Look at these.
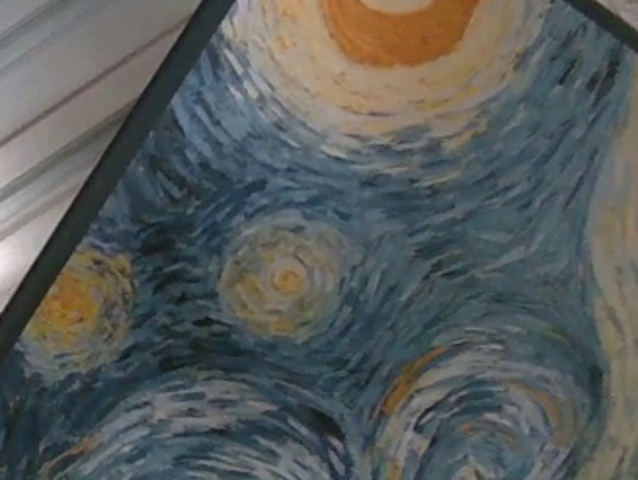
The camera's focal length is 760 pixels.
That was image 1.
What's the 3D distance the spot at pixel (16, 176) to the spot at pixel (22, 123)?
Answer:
1.2 cm
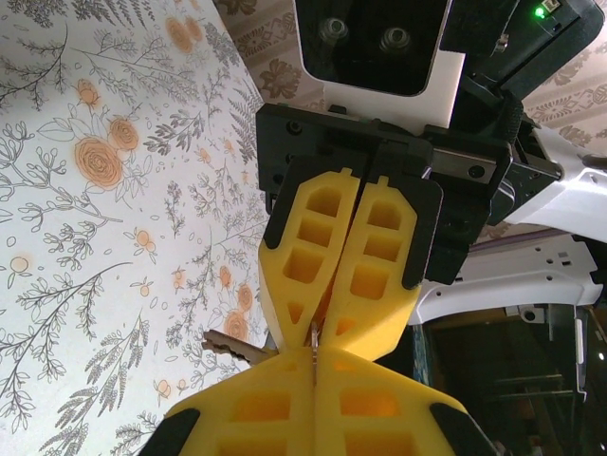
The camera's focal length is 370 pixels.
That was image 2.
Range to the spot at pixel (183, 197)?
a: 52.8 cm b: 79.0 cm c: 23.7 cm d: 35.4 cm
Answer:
d
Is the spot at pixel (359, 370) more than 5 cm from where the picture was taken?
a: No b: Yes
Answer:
b
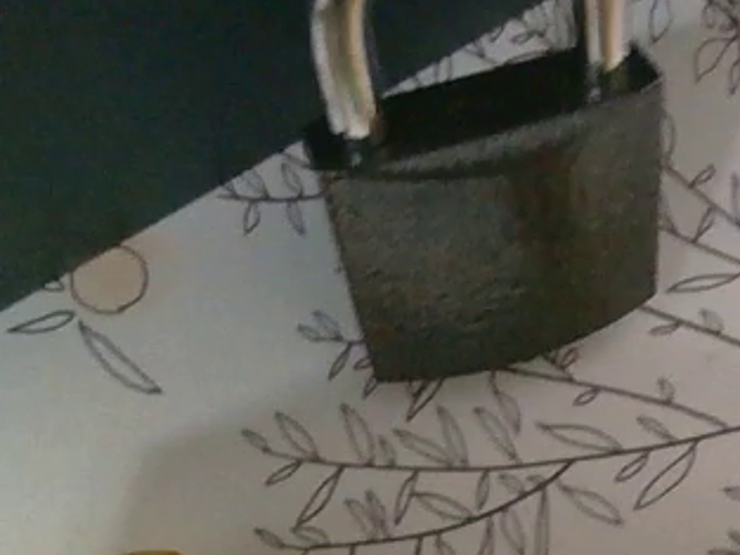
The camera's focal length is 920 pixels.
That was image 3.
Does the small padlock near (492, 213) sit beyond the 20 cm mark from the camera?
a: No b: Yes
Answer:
a
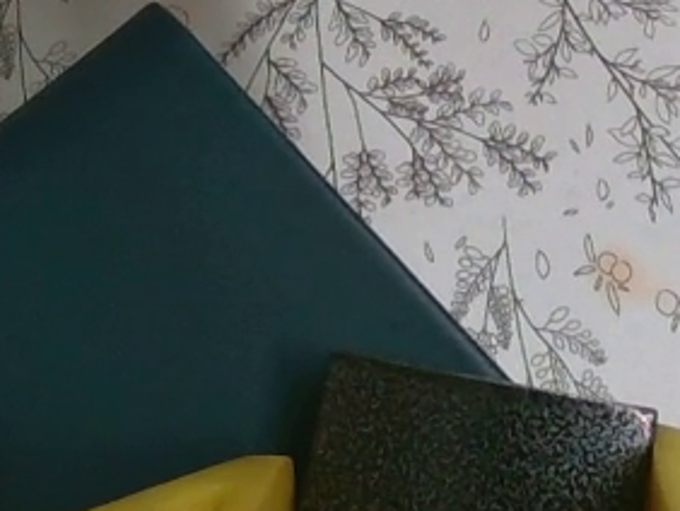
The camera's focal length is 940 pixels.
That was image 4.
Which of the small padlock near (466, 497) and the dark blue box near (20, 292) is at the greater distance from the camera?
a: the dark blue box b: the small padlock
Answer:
a
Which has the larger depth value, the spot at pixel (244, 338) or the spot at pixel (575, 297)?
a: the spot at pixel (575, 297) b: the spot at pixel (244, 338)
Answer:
a
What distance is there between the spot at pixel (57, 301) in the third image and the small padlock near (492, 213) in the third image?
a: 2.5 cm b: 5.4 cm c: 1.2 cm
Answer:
b
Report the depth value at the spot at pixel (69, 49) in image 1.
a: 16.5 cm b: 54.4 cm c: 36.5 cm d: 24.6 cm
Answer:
a
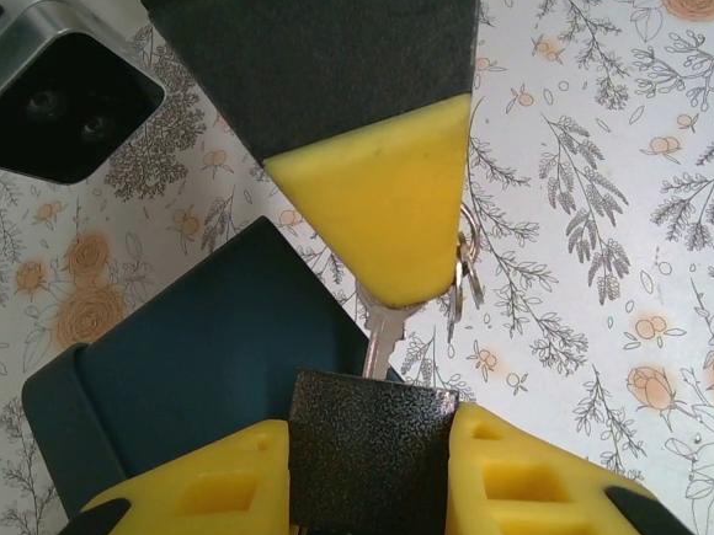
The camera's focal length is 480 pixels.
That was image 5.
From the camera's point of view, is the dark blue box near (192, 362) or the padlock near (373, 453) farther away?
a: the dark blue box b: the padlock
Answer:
a
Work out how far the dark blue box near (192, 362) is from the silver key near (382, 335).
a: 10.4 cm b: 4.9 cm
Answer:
b
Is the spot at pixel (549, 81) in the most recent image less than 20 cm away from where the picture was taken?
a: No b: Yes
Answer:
a
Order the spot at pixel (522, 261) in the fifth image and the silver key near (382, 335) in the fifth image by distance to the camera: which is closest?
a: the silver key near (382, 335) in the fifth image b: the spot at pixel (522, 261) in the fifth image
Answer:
a
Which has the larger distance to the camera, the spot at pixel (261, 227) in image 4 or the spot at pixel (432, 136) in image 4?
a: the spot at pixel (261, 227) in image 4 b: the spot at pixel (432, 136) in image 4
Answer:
b
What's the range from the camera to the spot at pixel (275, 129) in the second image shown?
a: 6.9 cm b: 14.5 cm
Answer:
b
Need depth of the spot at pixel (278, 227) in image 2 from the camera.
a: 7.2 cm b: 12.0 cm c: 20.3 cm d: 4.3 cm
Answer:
b
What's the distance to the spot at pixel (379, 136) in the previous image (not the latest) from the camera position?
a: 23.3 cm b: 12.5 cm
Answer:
a
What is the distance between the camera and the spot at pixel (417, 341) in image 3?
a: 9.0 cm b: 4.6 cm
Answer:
a
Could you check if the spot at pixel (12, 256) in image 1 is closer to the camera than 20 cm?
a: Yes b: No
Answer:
a
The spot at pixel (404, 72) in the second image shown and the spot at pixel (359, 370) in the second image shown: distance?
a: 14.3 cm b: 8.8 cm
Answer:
b
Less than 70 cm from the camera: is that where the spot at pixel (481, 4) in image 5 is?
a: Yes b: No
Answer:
a
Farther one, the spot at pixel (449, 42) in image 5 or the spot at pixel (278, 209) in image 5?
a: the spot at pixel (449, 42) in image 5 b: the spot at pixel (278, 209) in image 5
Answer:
b
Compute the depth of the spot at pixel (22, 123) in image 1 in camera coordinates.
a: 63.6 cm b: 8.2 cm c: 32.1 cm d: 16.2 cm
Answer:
d
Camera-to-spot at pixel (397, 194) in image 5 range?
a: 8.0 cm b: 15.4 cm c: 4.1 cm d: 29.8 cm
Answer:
a
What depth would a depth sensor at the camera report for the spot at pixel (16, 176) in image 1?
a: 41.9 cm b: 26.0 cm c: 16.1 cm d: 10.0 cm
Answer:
c
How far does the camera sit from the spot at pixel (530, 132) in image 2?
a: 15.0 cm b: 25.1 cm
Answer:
b
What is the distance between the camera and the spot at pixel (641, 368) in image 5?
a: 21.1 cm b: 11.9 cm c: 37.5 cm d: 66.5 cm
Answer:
a
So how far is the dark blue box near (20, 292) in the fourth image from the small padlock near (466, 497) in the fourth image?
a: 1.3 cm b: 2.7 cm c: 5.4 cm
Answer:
c
